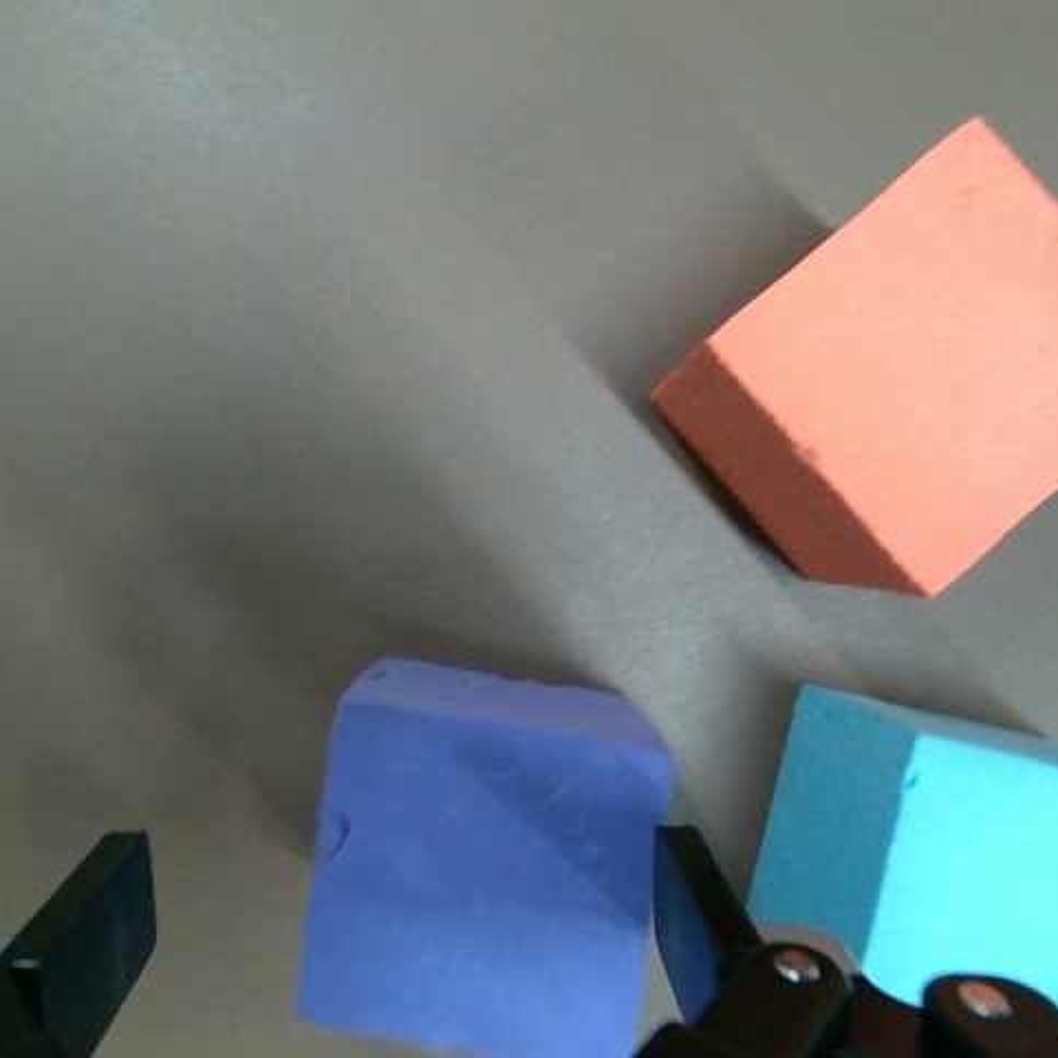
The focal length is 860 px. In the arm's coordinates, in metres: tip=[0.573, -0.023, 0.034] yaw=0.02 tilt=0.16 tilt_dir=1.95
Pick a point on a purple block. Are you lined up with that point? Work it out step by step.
Purple block: pixel (490, 849)
Spot straight below the gripper: (405, 842)
Gap right in the picture ≈ 0.017 m
Gap up in the picture ≈ 0.005 m
Picture right, in the arm's axes = (cos(yaw), sin(yaw)) = (cos(0.02), sin(0.02)) = (1.000, 0.020)
Picture up, in the arm's axes = (-sin(yaw), cos(yaw)) = (-0.020, 1.000)
Move = gap right × picture right + gap up × picture up = 0.017 × (1.000, 0.020) + 0.005 × (-0.020, 1.000) = (0.017, 0.005) m
Target = tip + move = (0.573, -0.023) + (0.017, 0.005) = (0.590, -0.018) m
Distance to move = √(0.017² + 0.005²) = 0.018 m
Lined up (within 0.02 m)? 0.018 < 0.02, so yes
